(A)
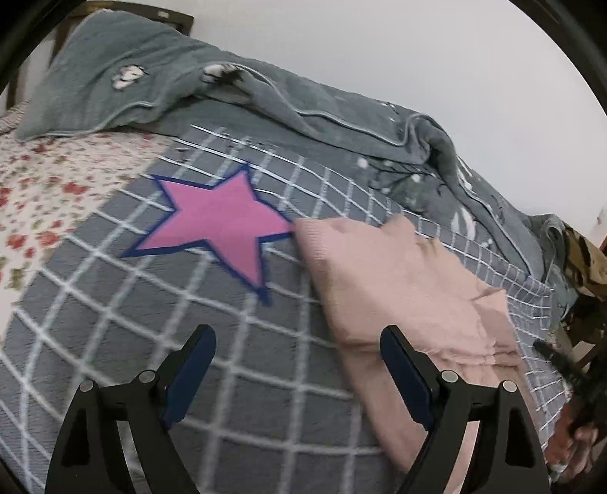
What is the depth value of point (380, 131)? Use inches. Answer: 15.8
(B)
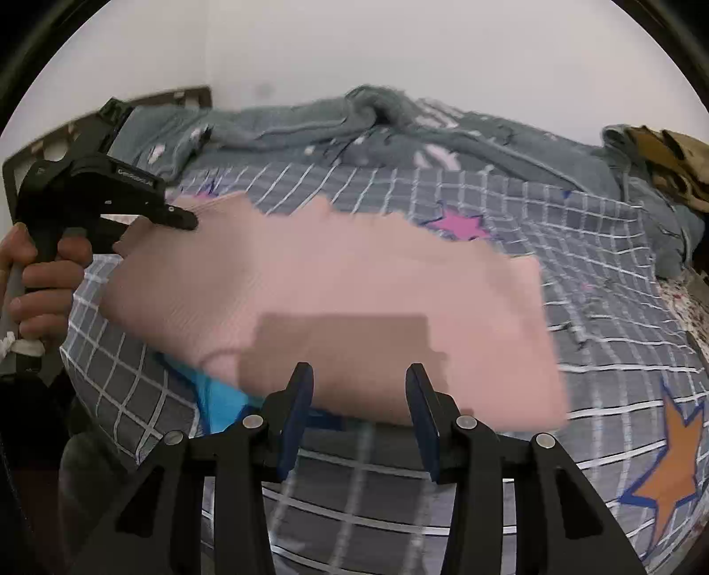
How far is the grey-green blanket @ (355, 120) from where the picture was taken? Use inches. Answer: 19.3
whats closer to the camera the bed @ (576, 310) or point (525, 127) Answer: bed @ (576, 310)
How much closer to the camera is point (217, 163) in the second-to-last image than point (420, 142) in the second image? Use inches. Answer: 8.1
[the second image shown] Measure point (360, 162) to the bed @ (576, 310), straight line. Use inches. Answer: 18.5
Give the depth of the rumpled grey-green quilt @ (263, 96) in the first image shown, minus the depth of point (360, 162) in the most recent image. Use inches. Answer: -7.3
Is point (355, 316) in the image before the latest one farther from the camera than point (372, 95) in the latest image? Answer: No
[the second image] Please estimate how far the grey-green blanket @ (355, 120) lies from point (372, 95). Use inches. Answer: 2.7
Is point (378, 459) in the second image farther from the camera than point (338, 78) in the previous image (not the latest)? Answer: No
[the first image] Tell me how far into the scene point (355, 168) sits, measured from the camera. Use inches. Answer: 15.5
